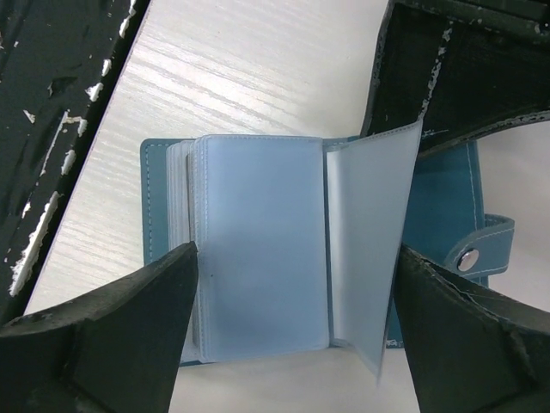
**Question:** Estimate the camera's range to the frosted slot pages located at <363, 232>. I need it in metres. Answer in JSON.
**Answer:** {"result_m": 0.145}

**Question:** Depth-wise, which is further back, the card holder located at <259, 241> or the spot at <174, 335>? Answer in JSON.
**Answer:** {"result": "card holder located at <259, 241>"}

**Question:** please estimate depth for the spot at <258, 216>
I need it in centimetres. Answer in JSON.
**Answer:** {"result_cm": 15.1}

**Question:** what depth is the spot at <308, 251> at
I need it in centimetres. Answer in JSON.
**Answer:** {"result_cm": 15.4}

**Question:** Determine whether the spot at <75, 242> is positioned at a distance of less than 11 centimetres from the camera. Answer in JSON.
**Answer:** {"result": false}

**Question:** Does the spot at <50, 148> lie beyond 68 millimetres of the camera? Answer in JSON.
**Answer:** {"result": true}

